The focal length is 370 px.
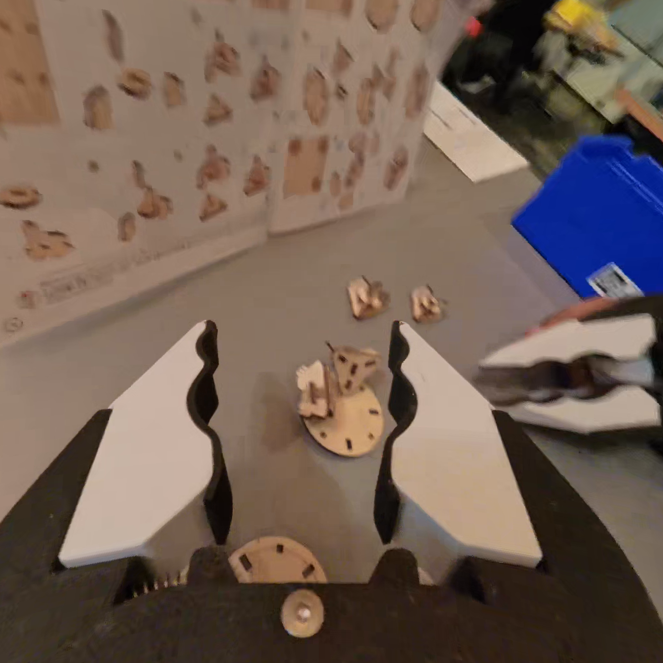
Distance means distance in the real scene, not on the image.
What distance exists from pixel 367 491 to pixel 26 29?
22.3cm

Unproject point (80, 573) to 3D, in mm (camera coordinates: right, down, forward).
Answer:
(-40, 39, 53)

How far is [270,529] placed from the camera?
0.159 m

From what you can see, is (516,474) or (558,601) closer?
(558,601)

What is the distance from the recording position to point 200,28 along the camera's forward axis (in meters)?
0.158

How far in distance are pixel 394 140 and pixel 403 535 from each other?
1.087ft

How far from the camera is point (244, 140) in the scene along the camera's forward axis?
20.8 cm

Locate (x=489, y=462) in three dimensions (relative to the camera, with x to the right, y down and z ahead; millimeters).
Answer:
(33, 28, 78)

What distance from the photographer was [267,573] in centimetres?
14.6

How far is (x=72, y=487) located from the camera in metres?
0.066

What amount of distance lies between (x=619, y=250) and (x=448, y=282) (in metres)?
0.206

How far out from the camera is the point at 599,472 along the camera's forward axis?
0.945 feet

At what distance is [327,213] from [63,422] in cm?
23.6

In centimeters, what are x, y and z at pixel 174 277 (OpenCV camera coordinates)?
(-9.4, -3.1, 21.5)

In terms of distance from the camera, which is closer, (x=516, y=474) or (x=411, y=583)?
(x=411, y=583)

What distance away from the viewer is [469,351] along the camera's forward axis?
0.301m

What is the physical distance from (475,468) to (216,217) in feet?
0.634

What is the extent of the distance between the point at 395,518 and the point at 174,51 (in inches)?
7.30

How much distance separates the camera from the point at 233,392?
190mm

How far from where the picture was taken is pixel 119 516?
61mm
